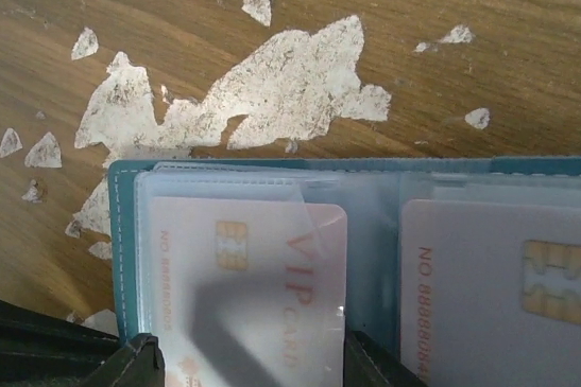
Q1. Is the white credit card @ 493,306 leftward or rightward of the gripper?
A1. right

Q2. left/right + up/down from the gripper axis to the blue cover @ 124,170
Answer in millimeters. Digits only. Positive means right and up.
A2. -34, 32

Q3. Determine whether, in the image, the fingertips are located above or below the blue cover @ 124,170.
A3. below

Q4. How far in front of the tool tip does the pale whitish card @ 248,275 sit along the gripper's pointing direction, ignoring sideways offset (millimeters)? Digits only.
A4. 7

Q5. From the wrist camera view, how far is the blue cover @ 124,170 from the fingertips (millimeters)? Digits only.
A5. 59

